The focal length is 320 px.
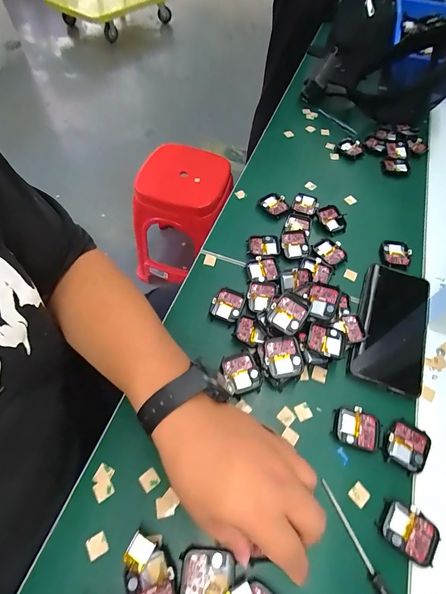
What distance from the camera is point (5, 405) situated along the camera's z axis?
25.1cm

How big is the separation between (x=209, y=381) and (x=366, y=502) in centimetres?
19.5

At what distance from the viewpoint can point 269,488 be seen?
224mm

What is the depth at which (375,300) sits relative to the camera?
1.565 feet

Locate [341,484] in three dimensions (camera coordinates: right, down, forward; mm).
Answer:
(113, 179, 301)

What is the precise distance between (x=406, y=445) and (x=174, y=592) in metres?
0.245

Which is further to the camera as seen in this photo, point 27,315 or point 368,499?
point 368,499

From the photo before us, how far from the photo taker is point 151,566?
262 mm

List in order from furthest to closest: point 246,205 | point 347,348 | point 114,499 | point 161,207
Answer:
point 161,207
point 246,205
point 347,348
point 114,499

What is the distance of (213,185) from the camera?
956 mm

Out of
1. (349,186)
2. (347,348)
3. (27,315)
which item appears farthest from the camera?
(349,186)

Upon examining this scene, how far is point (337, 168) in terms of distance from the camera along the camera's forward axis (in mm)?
582

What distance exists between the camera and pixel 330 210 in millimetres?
475

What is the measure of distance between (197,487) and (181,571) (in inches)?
3.78

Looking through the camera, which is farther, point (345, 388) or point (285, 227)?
point (285, 227)

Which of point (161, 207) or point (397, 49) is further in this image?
point (161, 207)

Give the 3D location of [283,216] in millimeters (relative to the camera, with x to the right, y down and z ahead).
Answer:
(90, -120, 470)

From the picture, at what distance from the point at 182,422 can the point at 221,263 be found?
249 mm

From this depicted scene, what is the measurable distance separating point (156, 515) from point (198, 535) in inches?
1.61

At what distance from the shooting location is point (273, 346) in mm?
343

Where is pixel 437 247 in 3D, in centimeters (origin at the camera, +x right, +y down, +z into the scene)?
(70.6, -16.2, 103.6)

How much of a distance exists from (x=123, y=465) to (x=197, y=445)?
0.120 metres

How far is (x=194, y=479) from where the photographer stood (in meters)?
0.228
